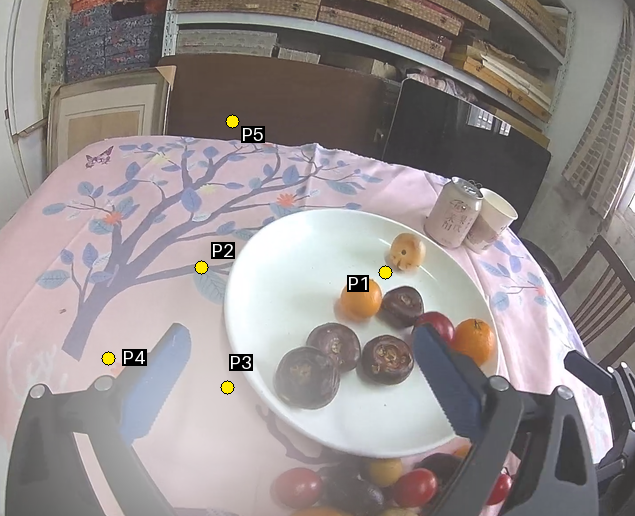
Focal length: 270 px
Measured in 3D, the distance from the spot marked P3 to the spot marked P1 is 200 mm.
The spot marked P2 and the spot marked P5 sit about 887 mm from each other.
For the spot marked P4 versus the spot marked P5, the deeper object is the spot marked P5.
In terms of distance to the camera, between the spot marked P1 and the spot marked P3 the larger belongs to the spot marked P1.
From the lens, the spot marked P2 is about 244 mm away.
